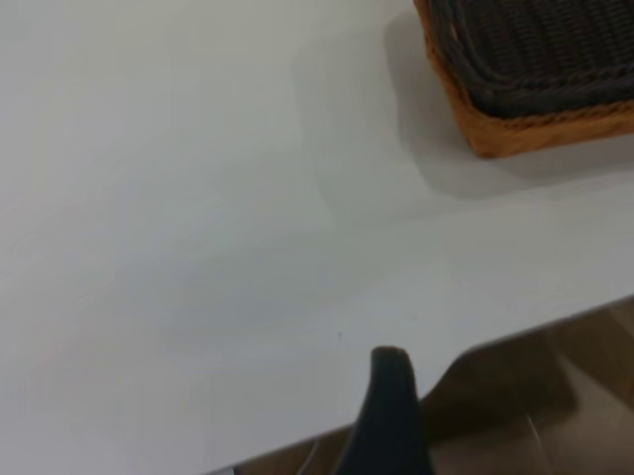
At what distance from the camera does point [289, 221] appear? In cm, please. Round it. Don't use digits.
Fifty-one centimetres
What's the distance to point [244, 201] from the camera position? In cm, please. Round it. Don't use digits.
Fifty-two centimetres
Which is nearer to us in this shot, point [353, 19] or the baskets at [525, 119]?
The baskets at [525, 119]
